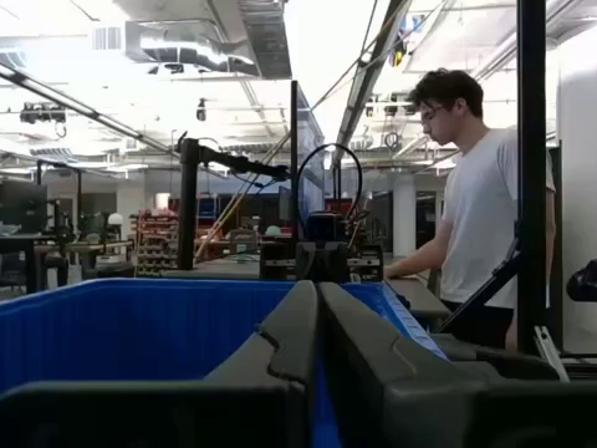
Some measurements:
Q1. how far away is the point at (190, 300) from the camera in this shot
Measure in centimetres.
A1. It's about 59.5 centimetres away.

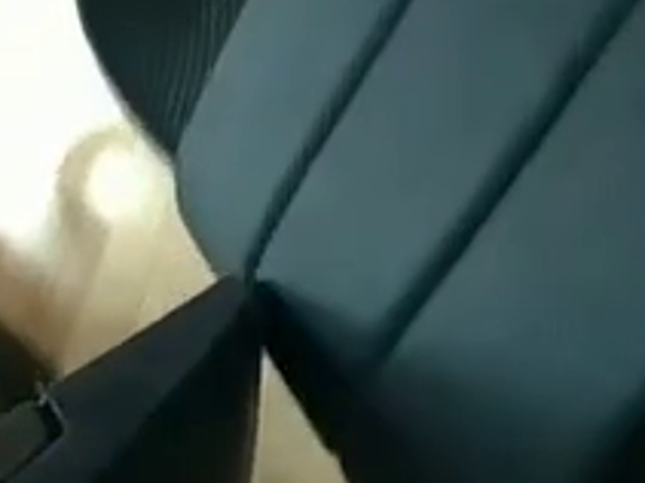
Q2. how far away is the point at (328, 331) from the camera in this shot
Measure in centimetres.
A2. It's about 10.2 centimetres away.

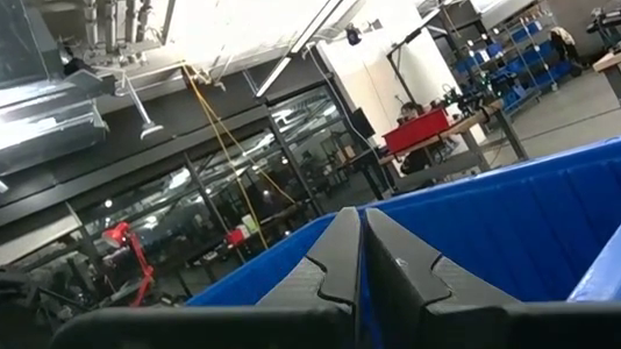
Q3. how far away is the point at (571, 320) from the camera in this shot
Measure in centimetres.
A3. It's about 3.5 centimetres away.

